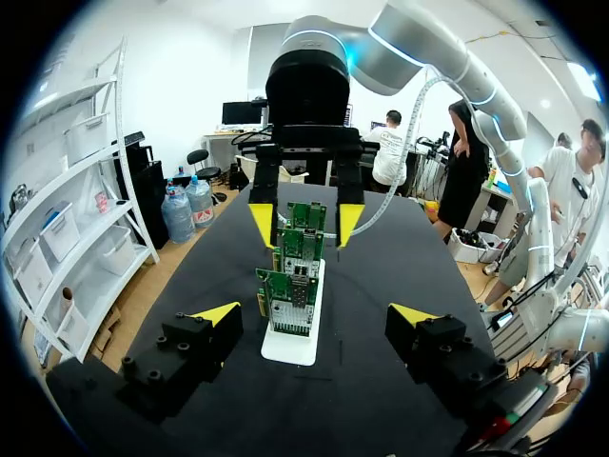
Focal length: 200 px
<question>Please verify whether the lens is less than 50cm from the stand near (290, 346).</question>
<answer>Yes.</answer>
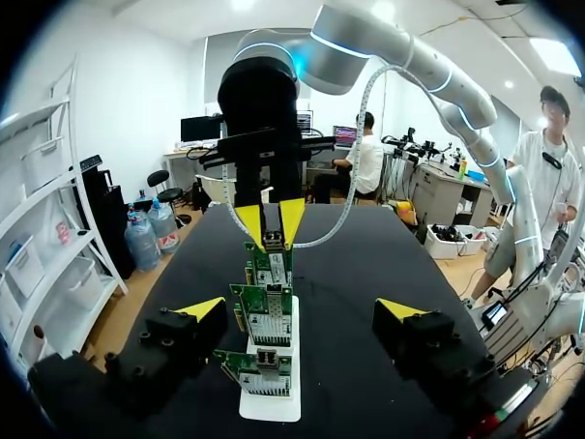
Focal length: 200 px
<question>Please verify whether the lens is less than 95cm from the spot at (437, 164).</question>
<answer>No.</answer>
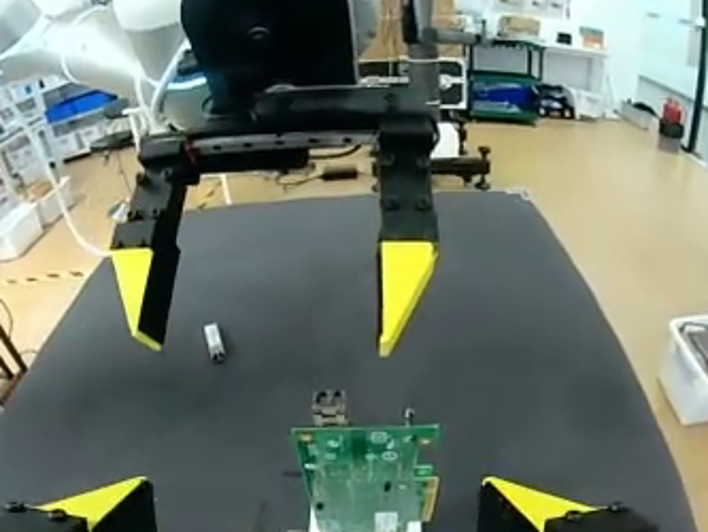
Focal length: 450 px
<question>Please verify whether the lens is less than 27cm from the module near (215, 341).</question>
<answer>No.</answer>
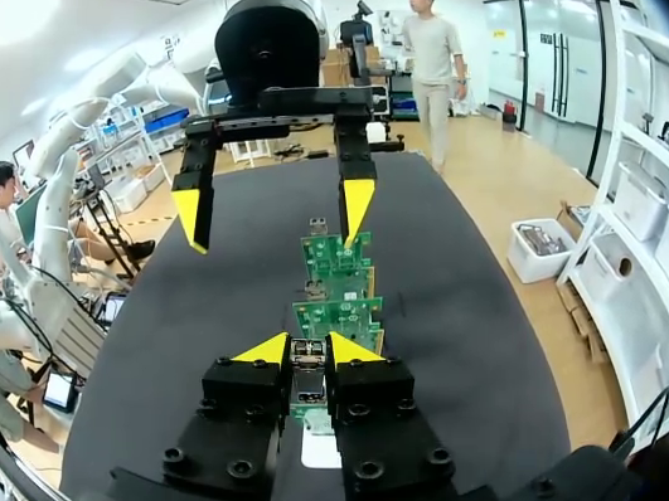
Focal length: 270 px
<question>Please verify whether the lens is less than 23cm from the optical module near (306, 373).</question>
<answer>Yes.</answer>
